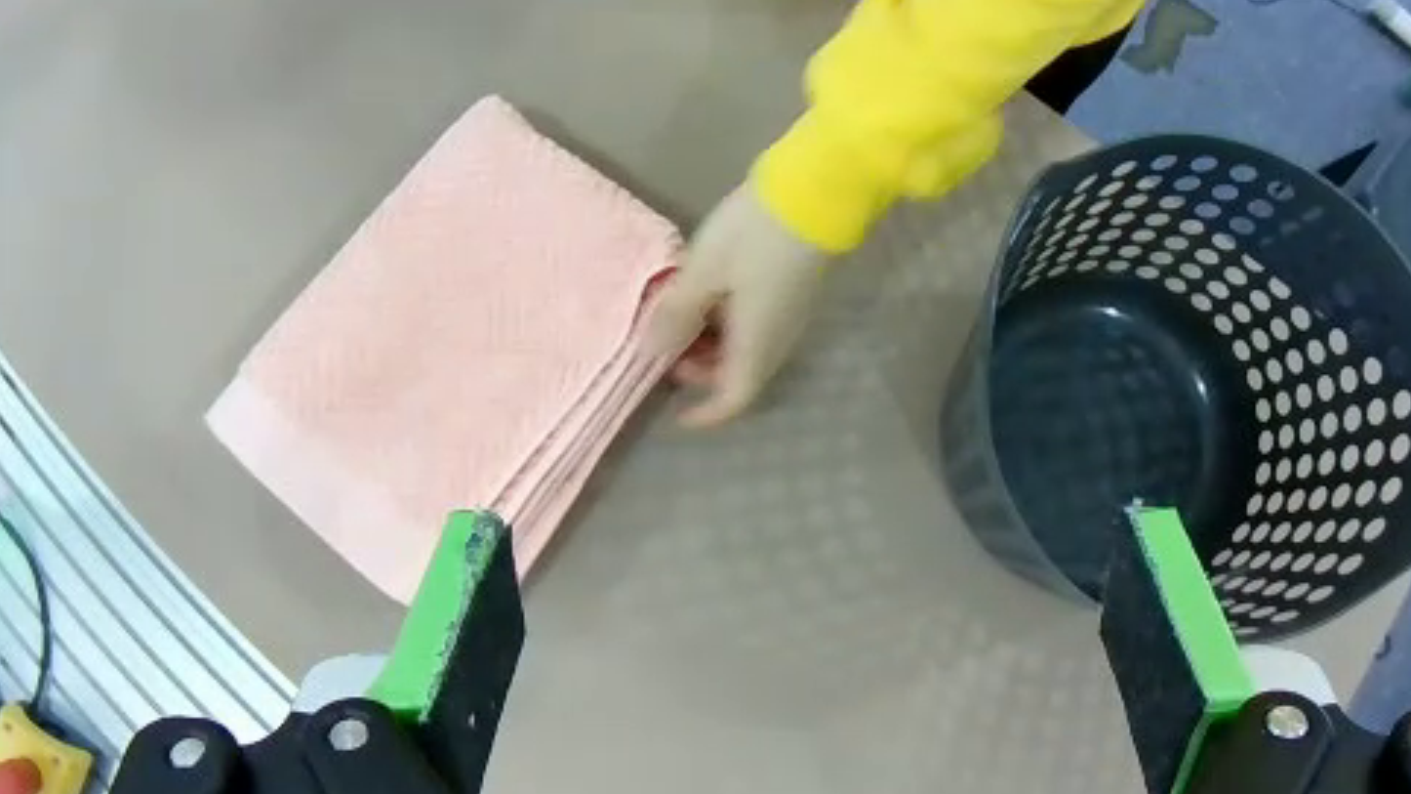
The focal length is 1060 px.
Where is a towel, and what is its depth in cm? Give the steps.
Location: (455, 367)
Opposite edges: (324, 537), (619, 192)
Span in the image = sqrt((619 - 324)**2 + (537 - 192)**2) = 454 px
Physical span ~ 25.7 cm
Distance from the camera = focal length * physical span / span in the image = 1060 * 25.7 / 454 = 60.0 cm
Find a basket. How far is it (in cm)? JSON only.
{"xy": [1210, 344], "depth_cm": 62.7}
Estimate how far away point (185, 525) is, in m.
0.59
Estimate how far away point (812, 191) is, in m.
0.51
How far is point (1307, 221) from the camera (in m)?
0.51
